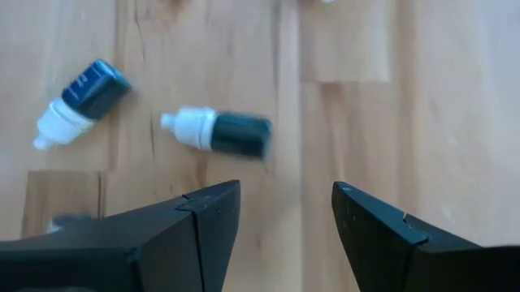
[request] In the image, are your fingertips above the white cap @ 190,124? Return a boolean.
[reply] False
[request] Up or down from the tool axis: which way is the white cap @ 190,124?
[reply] Up
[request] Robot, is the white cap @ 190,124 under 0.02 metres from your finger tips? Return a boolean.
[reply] False
